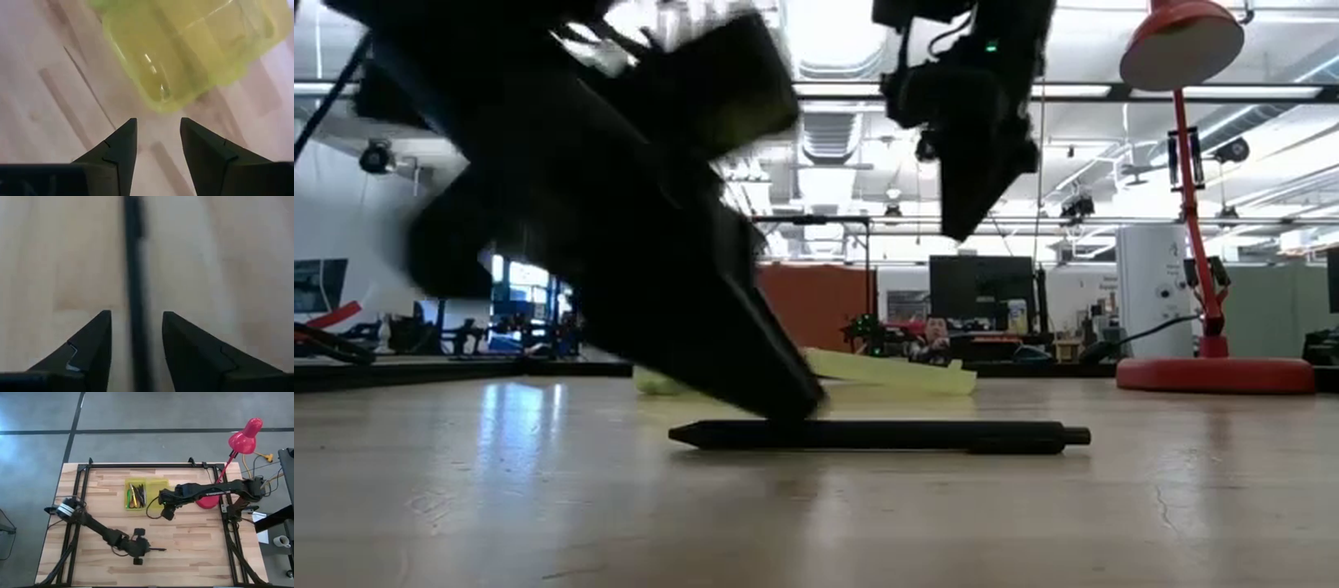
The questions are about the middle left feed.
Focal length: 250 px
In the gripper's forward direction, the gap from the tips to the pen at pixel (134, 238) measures 5.9 centimetres.
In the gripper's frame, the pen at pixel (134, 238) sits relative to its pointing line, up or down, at 2.6 centimetres up.
